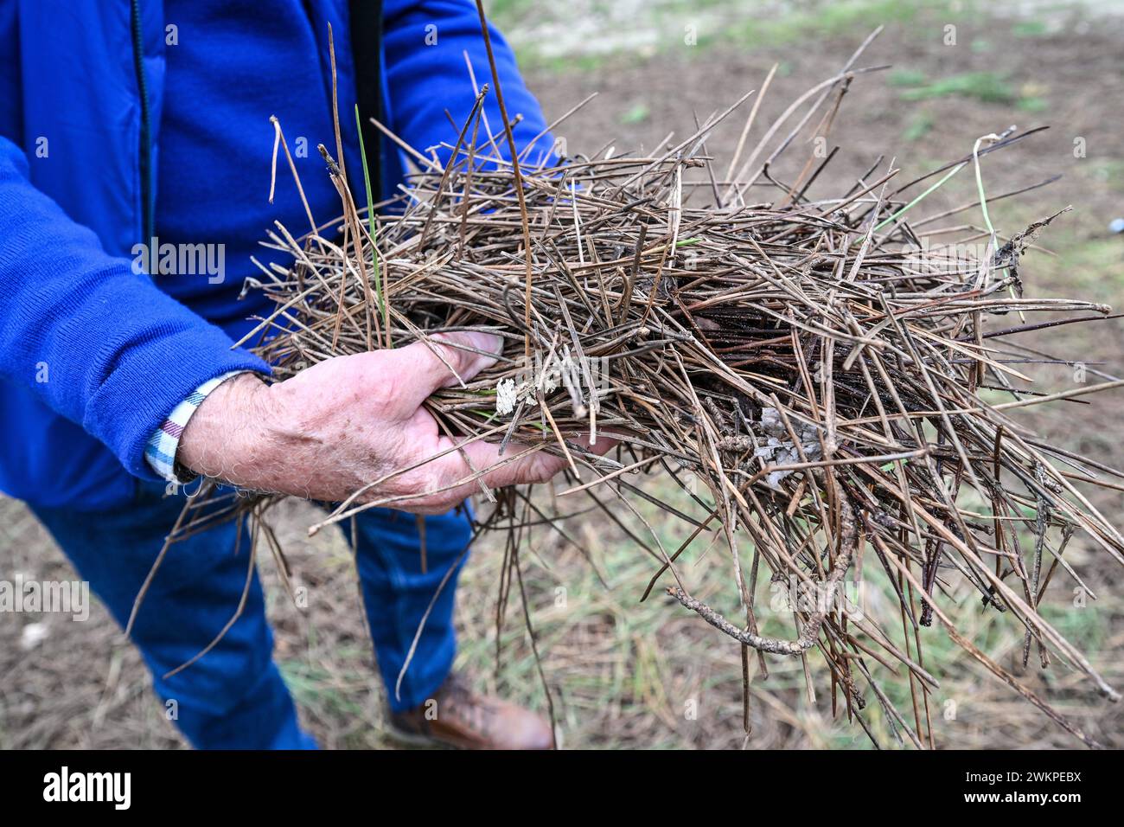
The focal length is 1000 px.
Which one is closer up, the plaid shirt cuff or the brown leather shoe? The plaid shirt cuff
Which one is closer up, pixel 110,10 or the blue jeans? Pixel 110,10
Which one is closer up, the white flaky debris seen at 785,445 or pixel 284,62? The white flaky debris seen at 785,445
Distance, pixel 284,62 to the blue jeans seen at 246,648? 46.8 centimeters
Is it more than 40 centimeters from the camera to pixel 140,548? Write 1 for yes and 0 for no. 1
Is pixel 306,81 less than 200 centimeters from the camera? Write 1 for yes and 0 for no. 1
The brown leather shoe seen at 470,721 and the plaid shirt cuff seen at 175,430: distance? 57.8 centimeters
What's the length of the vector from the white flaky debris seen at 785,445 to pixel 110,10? 47.2 centimeters
